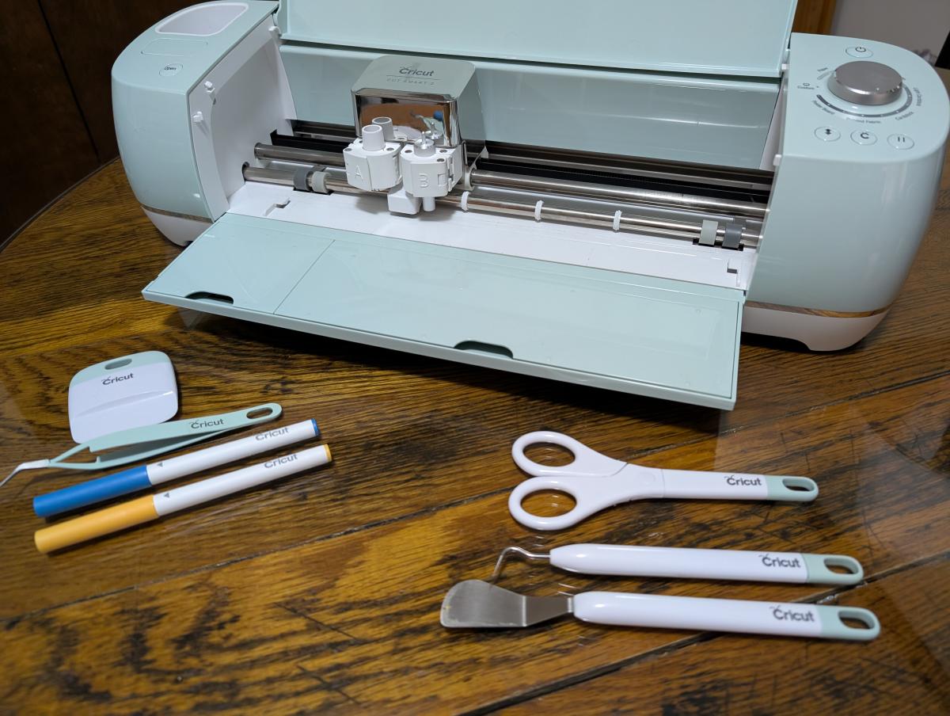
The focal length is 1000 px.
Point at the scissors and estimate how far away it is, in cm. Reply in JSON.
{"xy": [633, 482], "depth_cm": 49.2}
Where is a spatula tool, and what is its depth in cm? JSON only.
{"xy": [651, 613], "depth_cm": 44.0}
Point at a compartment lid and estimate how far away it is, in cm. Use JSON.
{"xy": [469, 304], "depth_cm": 55.5}
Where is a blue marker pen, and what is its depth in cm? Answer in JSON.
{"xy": [170, 468], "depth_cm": 50.7}
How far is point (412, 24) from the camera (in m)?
0.63
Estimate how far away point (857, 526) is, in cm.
47.9
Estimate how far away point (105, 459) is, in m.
0.52
